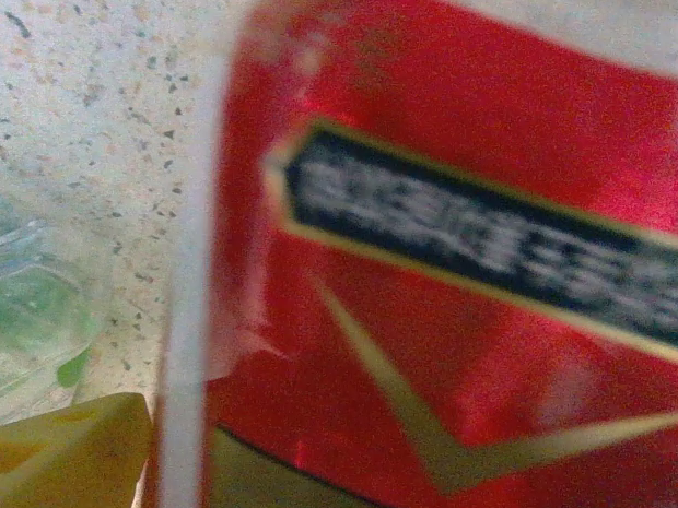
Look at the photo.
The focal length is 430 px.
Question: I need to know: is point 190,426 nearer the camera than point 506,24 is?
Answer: nope

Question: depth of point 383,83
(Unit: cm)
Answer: around 9.4cm

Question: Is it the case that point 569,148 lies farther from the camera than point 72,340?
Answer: nope

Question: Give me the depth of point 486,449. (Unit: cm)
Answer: around 10.5cm

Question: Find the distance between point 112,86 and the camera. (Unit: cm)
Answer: around 10.4cm

